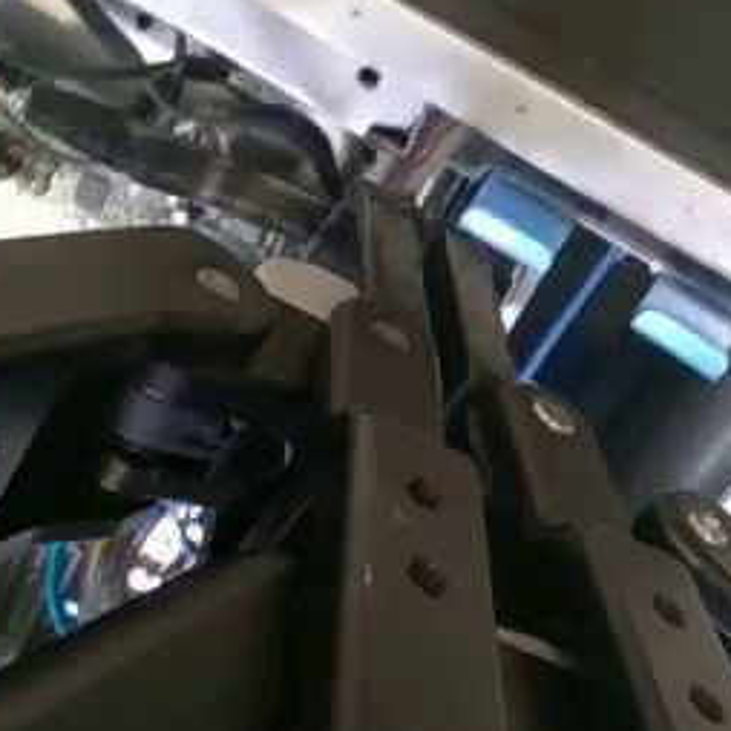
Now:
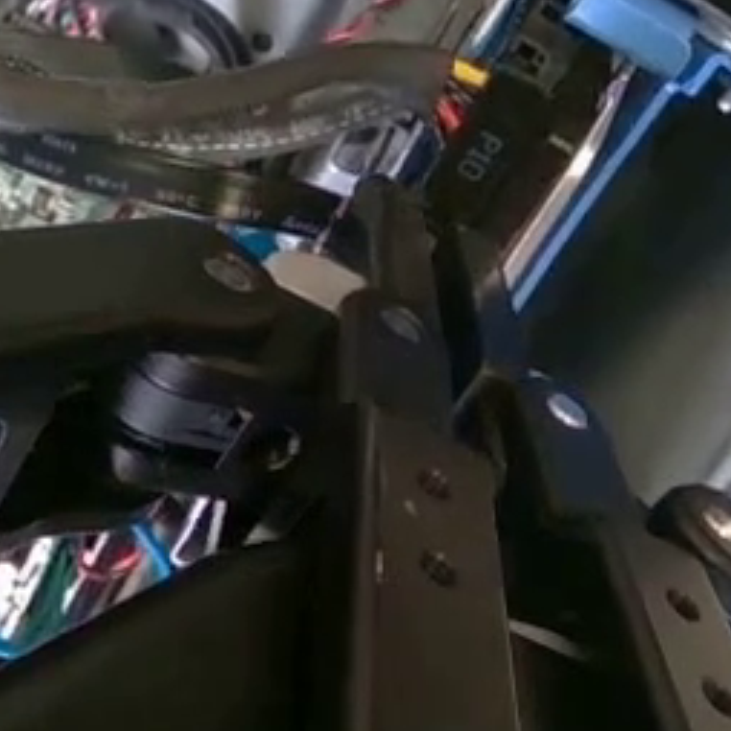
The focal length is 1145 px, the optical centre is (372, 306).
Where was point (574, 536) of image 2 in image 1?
on the gripper
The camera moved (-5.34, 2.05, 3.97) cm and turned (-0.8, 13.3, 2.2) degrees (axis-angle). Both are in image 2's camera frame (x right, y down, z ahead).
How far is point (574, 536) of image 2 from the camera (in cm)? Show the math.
Match in image 1: it moves with the camera, so can't triangulate
Depth ≈ 10.3 cm
